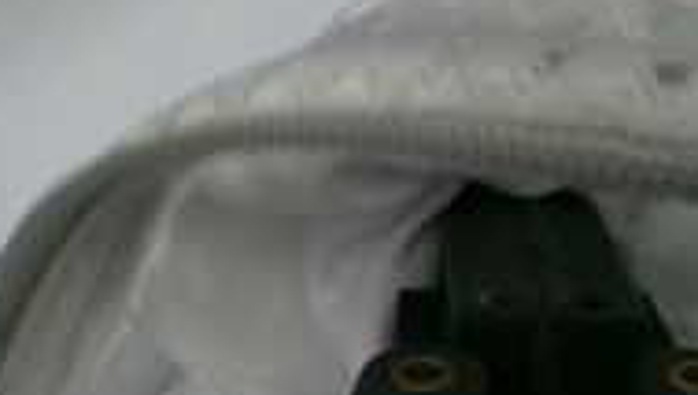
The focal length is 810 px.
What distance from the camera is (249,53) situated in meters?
0.195

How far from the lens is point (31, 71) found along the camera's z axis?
199mm

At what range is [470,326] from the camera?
77mm

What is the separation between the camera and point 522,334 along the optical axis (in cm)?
7.7

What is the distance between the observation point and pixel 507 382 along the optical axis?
78mm

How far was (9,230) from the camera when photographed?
6.88 inches

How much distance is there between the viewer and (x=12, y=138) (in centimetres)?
18.8
